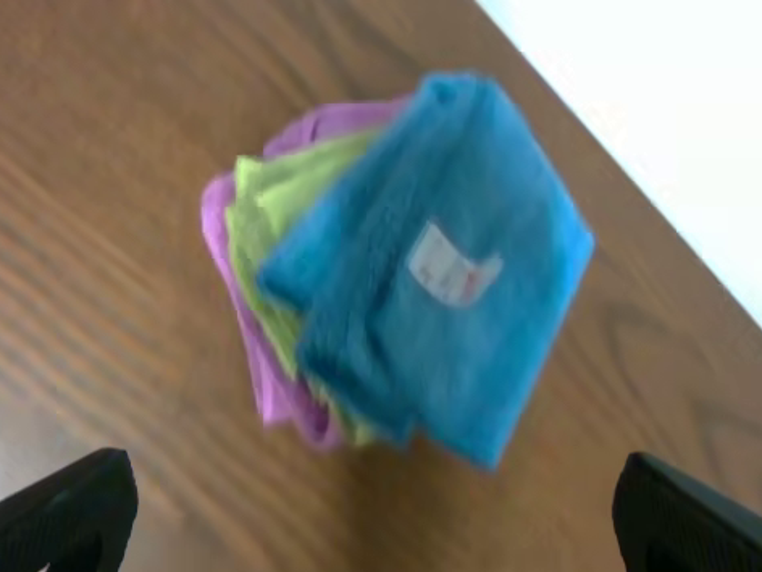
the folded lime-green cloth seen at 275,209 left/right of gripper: left
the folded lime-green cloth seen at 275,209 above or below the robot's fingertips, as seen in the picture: above
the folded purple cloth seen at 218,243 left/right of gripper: left
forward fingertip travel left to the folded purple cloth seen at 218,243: 16.3 centimeters
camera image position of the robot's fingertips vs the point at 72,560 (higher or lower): higher
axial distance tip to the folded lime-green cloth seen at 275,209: 14.3 centimeters
